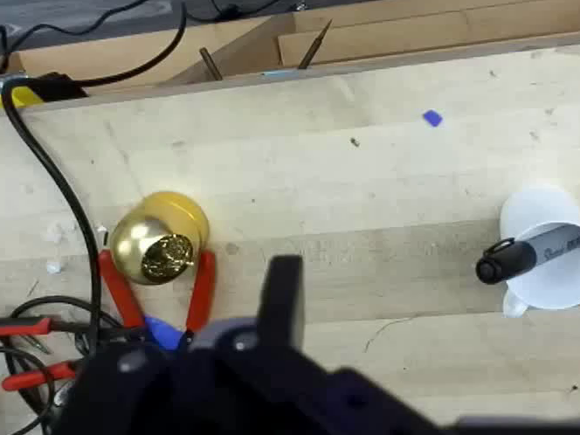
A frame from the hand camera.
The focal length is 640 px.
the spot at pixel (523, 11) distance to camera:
110.3 centimetres.
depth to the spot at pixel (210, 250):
59.4 centimetres.
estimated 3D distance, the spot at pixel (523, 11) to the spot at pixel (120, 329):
88.1 centimetres.
